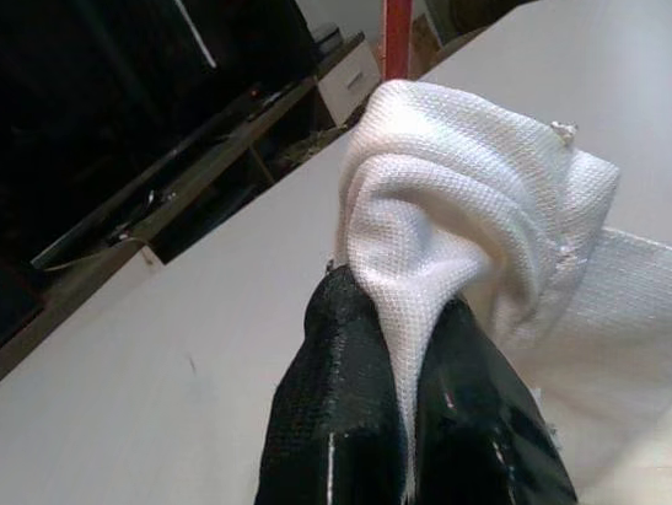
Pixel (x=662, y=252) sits 9.7 cm from the camera.
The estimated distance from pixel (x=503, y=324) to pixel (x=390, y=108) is 4.4 cm.
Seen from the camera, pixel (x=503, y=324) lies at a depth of 9.2 cm.
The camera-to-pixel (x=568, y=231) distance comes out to 8.8 cm.
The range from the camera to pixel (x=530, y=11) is 83.4 cm.
